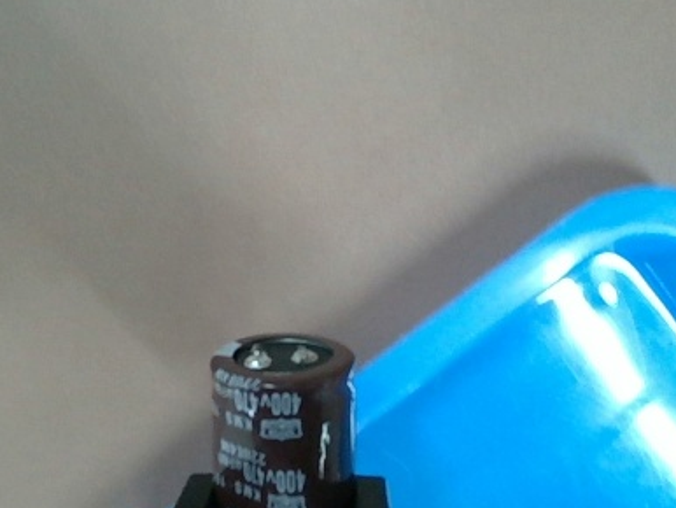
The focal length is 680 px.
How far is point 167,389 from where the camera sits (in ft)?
0.801

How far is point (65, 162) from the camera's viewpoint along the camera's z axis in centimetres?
23.3

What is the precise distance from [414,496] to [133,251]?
133mm

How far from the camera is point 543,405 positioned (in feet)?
0.774

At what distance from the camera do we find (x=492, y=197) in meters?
0.230

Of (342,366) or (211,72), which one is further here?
(211,72)

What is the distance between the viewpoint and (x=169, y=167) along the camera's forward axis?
0.761 feet

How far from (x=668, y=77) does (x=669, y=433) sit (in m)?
0.121

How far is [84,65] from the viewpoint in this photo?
228 millimetres

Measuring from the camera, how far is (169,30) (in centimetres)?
22.5

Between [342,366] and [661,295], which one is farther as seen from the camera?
[661,295]

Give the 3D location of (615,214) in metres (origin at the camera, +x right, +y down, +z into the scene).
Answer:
(0.080, -0.011, 0.196)

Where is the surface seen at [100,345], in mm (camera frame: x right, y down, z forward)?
(-86, 33, 243)

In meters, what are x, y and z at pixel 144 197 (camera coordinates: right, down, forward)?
(-0.067, -0.019, 0.234)

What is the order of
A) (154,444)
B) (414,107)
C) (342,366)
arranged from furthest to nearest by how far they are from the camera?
(154,444) → (414,107) → (342,366)

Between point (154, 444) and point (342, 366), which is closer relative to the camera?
point (342, 366)

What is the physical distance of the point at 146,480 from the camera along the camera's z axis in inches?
9.84

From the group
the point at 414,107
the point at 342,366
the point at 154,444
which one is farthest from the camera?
the point at 154,444

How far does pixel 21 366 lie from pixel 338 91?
5.95 inches

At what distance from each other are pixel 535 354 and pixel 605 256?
0.132ft

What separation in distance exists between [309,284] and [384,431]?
5.9cm

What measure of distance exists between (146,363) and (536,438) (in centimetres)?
14.2

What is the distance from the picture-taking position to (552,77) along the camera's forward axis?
22.4cm
